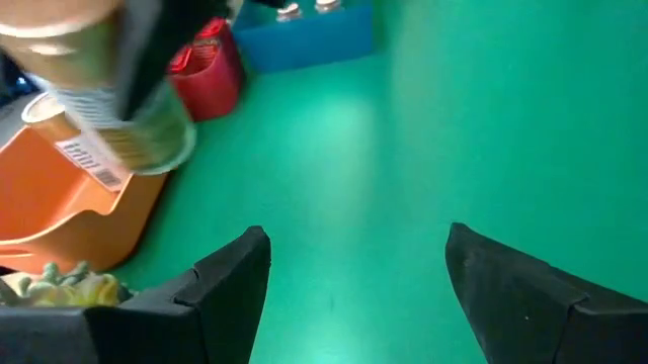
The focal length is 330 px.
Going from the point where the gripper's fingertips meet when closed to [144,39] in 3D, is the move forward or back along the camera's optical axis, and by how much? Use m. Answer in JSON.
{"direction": "forward", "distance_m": 0.029}

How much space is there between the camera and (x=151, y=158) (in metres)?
0.184

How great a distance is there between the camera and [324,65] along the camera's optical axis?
0.459 m

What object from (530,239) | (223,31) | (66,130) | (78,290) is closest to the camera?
(78,290)

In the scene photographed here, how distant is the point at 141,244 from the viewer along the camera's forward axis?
322 mm

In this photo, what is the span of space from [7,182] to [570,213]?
0.510m

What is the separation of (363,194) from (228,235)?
131 mm

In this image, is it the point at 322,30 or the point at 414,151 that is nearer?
the point at 414,151

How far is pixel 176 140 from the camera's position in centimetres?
19.3

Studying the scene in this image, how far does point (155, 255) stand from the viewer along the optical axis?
30.9 centimetres

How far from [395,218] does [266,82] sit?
0.966 feet

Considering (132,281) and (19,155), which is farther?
(19,155)

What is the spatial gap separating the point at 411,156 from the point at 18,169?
400 millimetres

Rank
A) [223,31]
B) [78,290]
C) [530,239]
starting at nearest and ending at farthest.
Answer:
[78,290], [530,239], [223,31]

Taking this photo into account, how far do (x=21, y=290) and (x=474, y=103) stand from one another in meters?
0.410

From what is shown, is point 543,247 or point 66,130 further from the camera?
point 66,130

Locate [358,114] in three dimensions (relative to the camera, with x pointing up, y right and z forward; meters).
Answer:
(0.082, 0.037, 0.374)

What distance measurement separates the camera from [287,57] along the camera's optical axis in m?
0.445

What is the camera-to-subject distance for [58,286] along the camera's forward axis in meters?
0.217

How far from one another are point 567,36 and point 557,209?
25.7 centimetres

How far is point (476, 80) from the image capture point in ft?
1.205

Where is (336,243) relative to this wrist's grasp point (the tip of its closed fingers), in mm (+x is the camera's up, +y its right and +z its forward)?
(-28, -2, 164)

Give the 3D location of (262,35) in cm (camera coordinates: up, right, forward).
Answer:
(19.4, -8.2, 42.0)

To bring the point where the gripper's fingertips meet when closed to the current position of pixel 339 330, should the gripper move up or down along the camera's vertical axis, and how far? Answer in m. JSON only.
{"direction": "down", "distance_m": 0.082}

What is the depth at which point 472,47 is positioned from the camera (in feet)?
1.345

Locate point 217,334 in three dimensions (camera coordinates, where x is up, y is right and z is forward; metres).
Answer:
(-0.030, -0.022, 0.066)

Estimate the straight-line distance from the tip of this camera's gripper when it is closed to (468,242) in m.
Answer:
0.035
